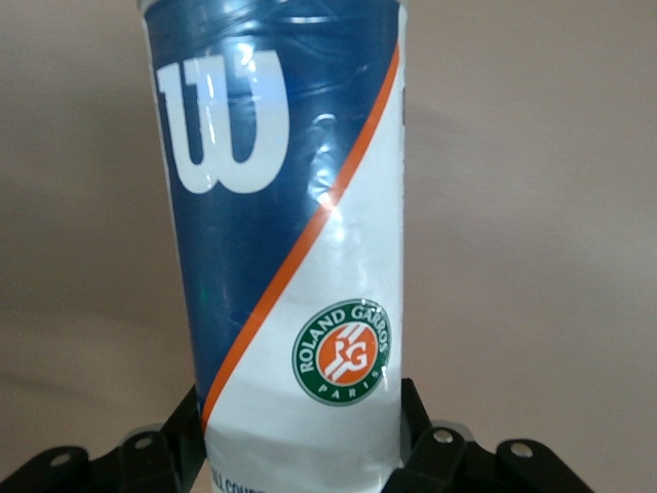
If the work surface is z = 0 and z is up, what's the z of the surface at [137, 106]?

about 0.0 inches

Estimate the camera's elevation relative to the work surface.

about 8.6 inches

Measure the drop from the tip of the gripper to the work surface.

about 3.1 inches

